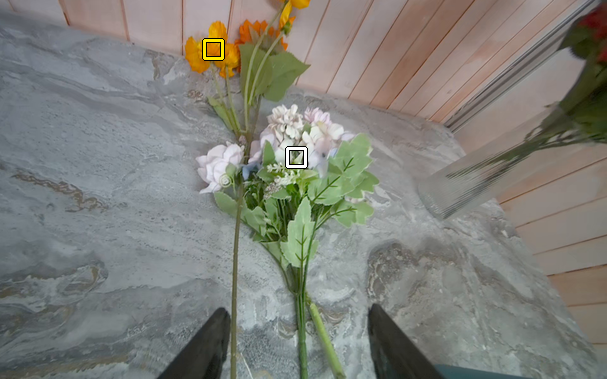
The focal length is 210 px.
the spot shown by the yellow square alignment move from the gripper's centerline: 10.5 centimeters to the left, 12.3 centimeters up.
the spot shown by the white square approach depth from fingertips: 15.1 centimeters.
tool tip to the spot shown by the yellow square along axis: 26.9 centimeters.
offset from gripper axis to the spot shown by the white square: 0.1 centimeters to the right, 2.2 centimeters up.
